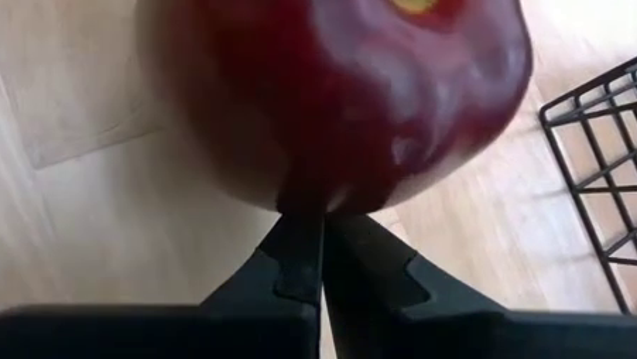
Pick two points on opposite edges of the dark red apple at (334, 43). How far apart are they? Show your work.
True size ≈ 6.8 cm
Opposite edges: (139, 43), (528, 43)
Size in pixels = 528 − 139 = 389 px
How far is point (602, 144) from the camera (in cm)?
20.1
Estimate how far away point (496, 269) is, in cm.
16.0
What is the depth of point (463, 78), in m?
0.070
